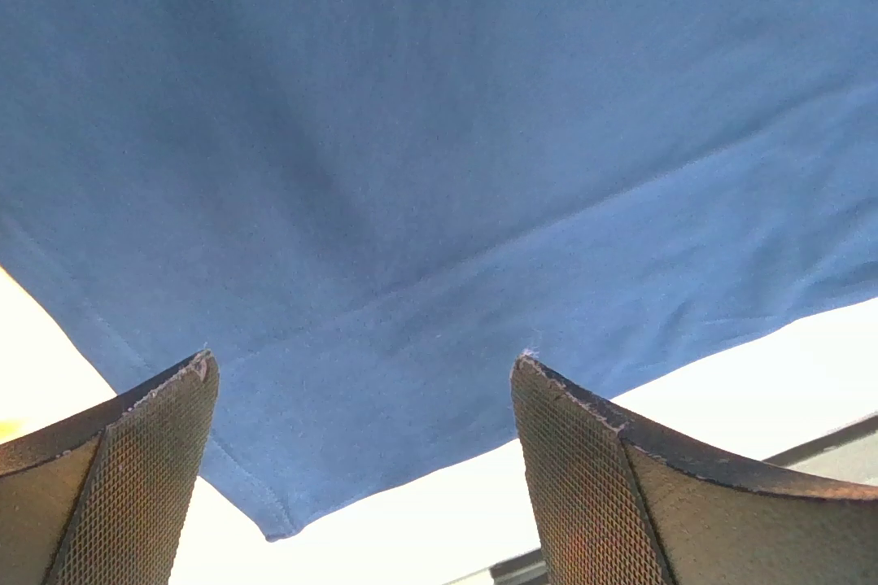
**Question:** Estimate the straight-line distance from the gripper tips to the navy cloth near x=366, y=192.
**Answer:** About 89mm.

